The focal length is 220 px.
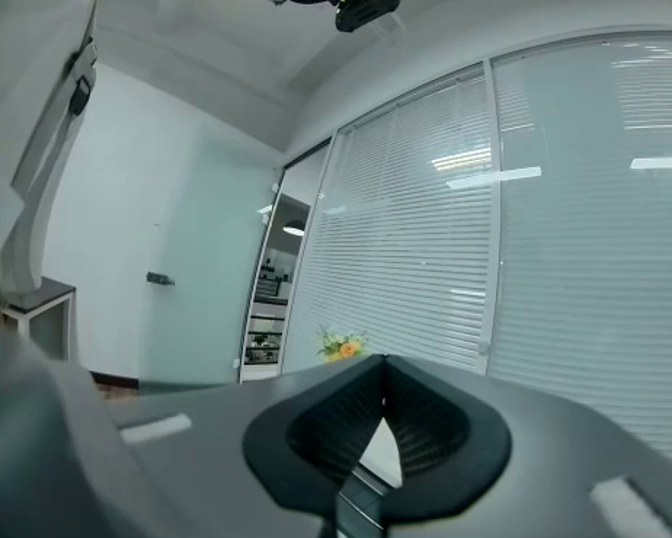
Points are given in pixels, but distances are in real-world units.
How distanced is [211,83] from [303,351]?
2.80 metres

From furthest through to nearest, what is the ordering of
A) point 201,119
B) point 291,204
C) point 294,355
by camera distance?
point 291,204, point 201,119, point 294,355

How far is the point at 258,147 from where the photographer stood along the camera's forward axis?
7.187 ft

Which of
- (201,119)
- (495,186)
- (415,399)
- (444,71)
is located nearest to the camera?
(415,399)

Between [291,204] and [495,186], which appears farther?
[291,204]

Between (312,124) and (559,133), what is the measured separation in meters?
2.07

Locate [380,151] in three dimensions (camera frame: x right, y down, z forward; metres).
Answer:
(0.224, -0.641, 1.081)

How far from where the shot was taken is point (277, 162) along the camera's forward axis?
2314 mm

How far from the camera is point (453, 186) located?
27.08 inches

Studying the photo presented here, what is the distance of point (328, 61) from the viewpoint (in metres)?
1.87

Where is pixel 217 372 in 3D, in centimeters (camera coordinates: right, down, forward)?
(-116.7, 99.9, 199.8)

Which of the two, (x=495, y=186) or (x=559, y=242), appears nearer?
(x=559, y=242)

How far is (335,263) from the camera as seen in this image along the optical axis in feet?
3.75

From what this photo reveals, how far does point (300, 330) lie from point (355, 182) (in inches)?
35.38

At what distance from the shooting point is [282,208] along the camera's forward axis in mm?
2575

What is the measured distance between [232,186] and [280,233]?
2.457 ft

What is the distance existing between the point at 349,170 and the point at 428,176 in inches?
23.71

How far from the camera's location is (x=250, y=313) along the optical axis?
7.186 feet

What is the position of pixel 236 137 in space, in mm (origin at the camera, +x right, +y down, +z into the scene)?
(-1102, -1341, 2059)

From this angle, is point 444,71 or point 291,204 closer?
point 444,71

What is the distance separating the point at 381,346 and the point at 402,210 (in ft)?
1.84

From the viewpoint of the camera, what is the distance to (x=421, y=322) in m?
0.69

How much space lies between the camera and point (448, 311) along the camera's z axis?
24.33 inches
